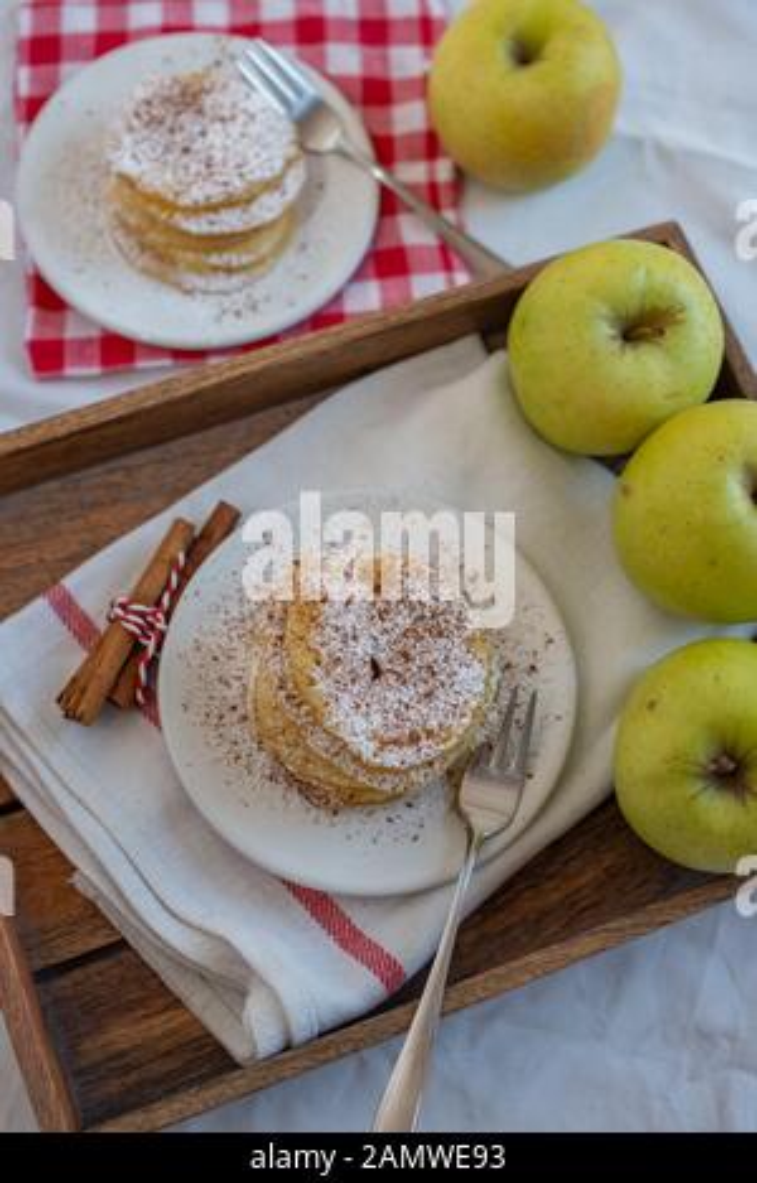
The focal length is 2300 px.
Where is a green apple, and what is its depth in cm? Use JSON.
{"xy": [614, 344], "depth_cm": 82.6}
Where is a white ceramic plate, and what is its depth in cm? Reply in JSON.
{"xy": [286, 813], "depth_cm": 80.5}
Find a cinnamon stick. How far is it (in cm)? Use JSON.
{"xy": [117, 636], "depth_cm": 82.4}
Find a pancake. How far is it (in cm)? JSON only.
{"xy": [352, 702], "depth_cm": 78.9}
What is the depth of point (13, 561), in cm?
84.9
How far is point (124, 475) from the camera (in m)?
0.862
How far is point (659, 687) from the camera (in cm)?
79.9
